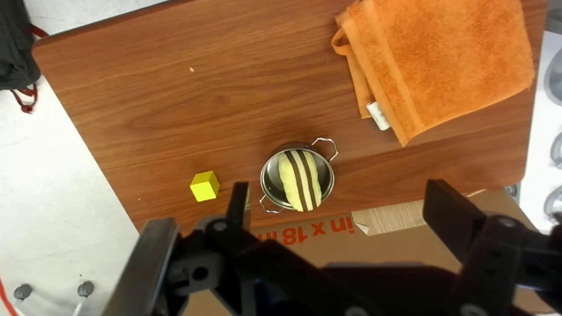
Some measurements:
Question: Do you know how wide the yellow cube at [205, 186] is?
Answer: 1.6in

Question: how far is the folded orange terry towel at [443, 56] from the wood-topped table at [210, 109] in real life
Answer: 11.2in

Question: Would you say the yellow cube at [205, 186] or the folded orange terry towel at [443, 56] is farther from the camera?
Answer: the yellow cube

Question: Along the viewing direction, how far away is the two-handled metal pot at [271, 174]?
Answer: 18.2in

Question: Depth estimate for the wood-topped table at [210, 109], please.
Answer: 16.7in

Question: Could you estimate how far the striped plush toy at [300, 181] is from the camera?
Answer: 16.0in

